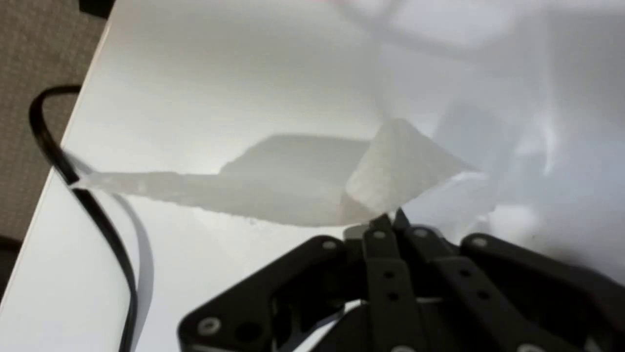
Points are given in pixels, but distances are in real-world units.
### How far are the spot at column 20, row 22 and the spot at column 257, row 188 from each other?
888 millimetres or so.

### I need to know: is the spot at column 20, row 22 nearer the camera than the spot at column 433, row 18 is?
No.

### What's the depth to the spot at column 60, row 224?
Looks like 209 millimetres.

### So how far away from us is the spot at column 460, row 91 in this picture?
211 millimetres or so.

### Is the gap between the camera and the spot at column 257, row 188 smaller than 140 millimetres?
No.

